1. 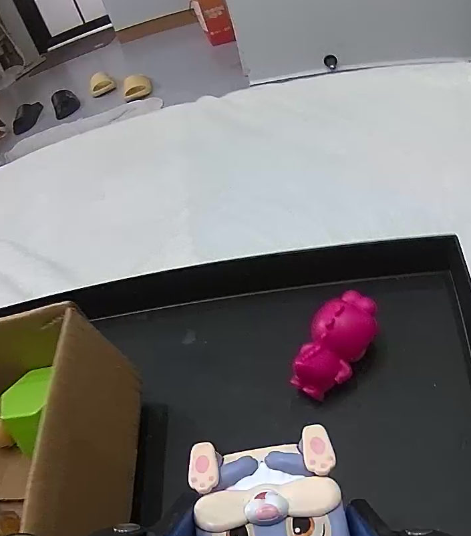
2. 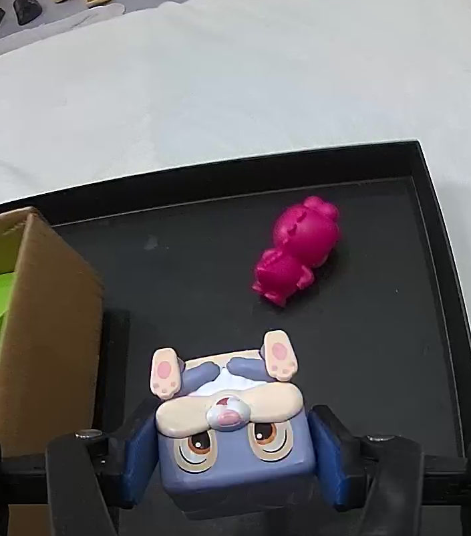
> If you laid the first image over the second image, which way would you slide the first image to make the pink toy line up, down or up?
up
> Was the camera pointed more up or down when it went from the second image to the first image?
up
